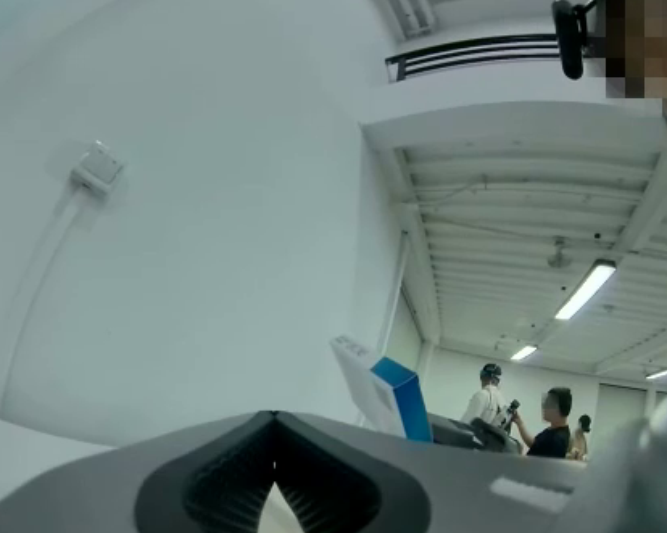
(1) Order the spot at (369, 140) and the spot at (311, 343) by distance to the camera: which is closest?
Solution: the spot at (311, 343)
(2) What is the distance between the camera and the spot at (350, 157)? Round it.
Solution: 127 centimeters
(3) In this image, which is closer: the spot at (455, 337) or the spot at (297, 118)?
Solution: the spot at (297, 118)
